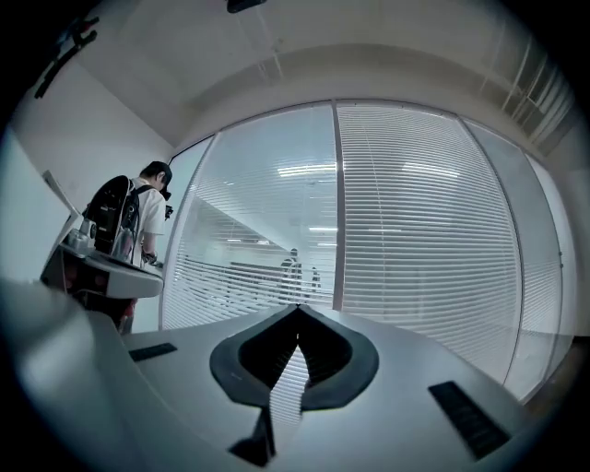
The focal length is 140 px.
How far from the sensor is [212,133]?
1230 millimetres

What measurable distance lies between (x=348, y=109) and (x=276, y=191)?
2.567ft

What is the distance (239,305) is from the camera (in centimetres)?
56.4

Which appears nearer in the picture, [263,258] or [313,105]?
[263,258]

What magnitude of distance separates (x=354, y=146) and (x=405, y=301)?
748mm

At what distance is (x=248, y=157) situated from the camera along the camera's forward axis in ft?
2.72

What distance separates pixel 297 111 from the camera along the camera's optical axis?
860 millimetres

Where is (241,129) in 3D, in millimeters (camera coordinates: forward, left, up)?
(989, 464, 900)

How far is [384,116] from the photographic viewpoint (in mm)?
635

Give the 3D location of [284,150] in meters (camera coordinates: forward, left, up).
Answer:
(0.751, 0.068, 0.494)

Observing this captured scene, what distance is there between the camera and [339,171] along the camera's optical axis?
0.60m

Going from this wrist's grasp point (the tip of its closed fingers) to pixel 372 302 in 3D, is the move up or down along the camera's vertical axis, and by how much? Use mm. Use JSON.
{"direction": "down", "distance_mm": 193}

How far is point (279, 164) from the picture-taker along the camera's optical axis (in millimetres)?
727

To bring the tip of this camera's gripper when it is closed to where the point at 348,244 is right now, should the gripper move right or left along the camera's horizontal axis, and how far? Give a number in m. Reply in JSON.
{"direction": "right", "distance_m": 0.209}

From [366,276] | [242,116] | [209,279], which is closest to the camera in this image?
[366,276]

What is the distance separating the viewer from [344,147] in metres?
0.64

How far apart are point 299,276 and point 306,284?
4.4cm

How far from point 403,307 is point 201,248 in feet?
3.32

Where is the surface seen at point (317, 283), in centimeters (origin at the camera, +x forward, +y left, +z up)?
(50.9, -8.2, -18.8)

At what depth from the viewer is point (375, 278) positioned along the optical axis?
0.45 metres

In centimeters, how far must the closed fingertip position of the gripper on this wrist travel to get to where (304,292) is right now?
44.2

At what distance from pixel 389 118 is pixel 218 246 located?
1279mm

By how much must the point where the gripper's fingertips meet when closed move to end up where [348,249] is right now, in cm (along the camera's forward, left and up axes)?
(40.0, -20.4, -0.5)

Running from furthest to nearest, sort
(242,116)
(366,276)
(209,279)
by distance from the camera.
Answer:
1. (242,116)
2. (209,279)
3. (366,276)

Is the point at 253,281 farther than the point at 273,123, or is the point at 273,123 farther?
the point at 273,123

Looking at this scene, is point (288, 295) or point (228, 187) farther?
point (228, 187)

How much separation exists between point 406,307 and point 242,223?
79.6 cm
